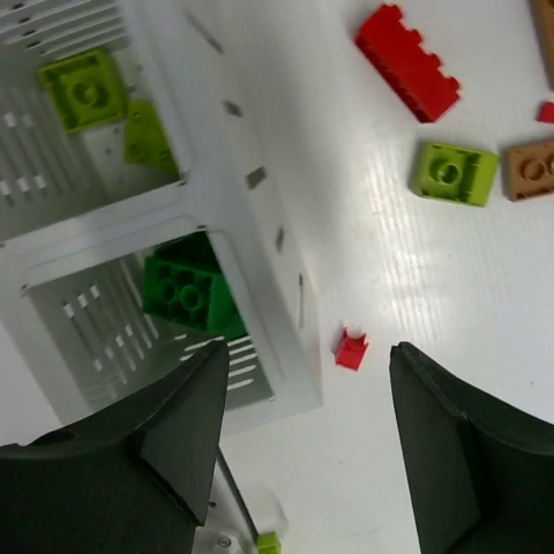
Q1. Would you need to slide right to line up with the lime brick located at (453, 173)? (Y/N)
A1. Y

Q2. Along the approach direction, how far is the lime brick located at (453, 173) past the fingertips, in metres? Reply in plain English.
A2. For the fingertips to be even with the lime brick located at (453, 173), the arm must advance 0.141 m.

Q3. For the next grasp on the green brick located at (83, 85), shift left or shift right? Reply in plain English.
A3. To center on the green brick located at (83, 85), the arm must translate left.

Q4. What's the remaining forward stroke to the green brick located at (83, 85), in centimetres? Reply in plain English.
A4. The approach depth from the fingertips to the green brick located at (83, 85) is about 14.8 cm.

